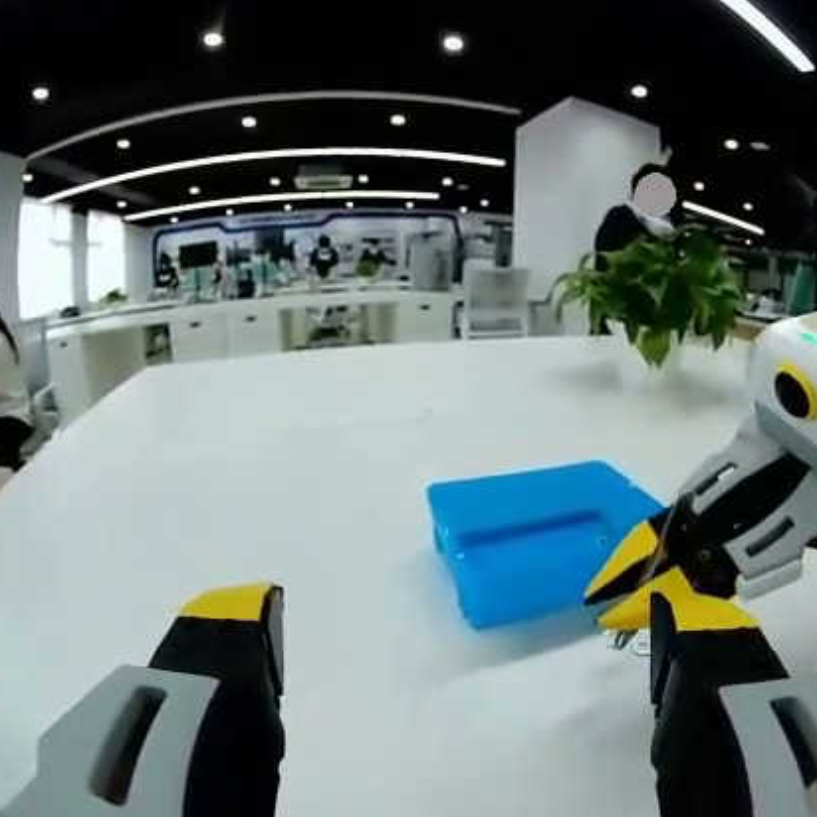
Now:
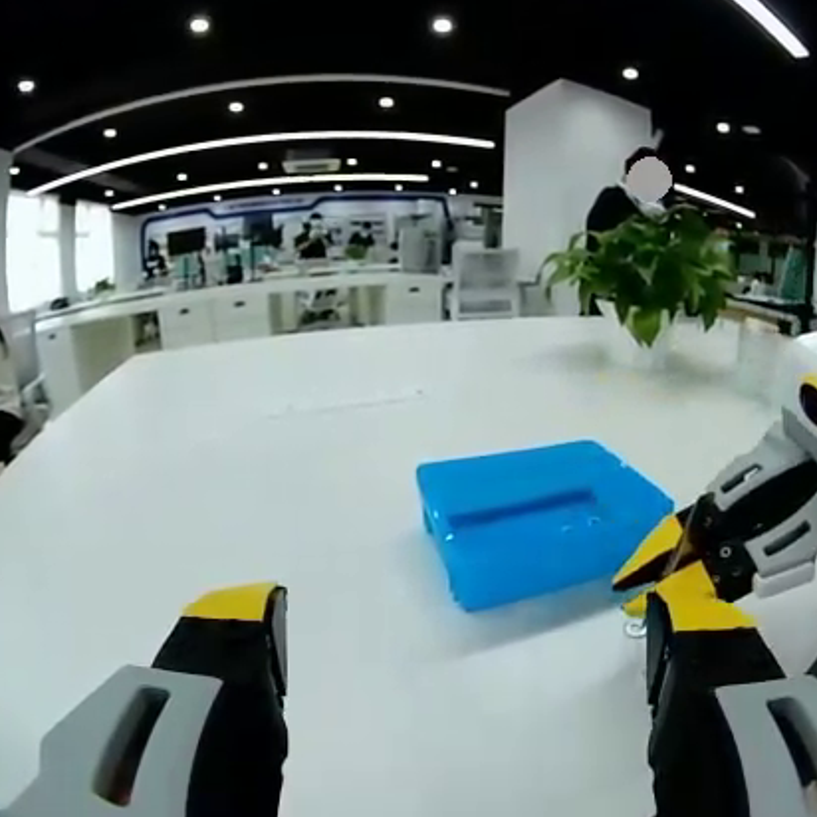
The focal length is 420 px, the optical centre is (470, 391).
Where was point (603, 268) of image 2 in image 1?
[613, 288]
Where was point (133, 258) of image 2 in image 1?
[145, 270]
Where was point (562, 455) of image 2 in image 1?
[571, 475]
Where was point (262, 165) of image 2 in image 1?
[274, 181]
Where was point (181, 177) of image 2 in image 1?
[193, 190]
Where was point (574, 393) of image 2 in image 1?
[583, 413]
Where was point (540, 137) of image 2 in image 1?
[550, 155]
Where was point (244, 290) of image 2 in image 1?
[255, 305]
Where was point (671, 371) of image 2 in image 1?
[680, 392]
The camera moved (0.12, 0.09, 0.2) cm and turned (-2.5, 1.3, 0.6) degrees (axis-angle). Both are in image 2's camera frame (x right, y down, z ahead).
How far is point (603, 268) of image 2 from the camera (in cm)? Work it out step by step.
Match in image 1: (613, 288)
Lens distortion: too large to triangulate
Depth ≈ 75.1 cm
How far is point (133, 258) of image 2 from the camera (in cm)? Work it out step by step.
Match in image 1: (145, 270)
Lens distortion: too large to triangulate
Depth ≈ 426.9 cm
